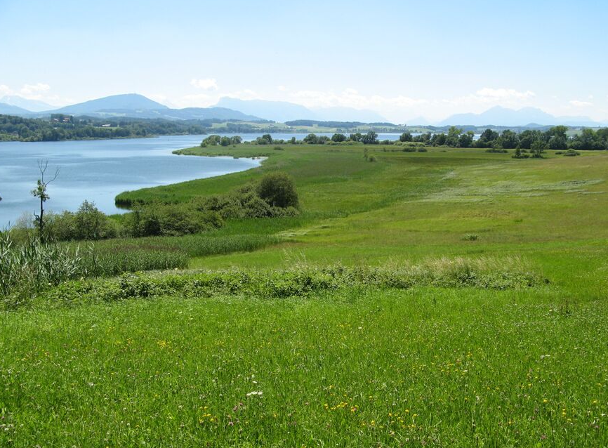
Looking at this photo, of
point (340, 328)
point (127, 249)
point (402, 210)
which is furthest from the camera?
point (402, 210)

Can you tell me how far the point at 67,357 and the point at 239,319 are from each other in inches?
183

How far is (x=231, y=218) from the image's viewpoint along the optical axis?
6364 cm

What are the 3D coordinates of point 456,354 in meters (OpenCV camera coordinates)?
(3.23, 2.75, 10.30)

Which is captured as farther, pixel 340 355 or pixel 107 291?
pixel 107 291

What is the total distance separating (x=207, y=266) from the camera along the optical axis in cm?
3294

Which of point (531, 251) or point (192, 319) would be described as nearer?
point (192, 319)

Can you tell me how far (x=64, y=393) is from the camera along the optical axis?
821cm

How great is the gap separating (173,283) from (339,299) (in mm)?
6875

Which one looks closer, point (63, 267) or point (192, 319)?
point (192, 319)

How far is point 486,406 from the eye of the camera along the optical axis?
304 inches

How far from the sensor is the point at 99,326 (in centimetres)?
1274

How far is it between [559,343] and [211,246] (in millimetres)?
35040

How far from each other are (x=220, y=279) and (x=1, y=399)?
1239 centimetres

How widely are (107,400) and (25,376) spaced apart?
199 centimetres

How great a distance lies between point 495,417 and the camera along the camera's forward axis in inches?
291

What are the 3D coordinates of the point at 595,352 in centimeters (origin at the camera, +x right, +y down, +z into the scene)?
(636, 280, 1059)

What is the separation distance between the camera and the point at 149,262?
32209mm

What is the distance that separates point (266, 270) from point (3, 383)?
1629cm

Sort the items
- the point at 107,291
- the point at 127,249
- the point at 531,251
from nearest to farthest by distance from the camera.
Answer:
1. the point at 107,291
2. the point at 531,251
3. the point at 127,249

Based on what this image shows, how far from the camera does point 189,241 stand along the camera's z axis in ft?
152

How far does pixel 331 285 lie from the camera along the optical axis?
19480 millimetres

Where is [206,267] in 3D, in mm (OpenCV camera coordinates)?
(-6111, 2748, 30852)
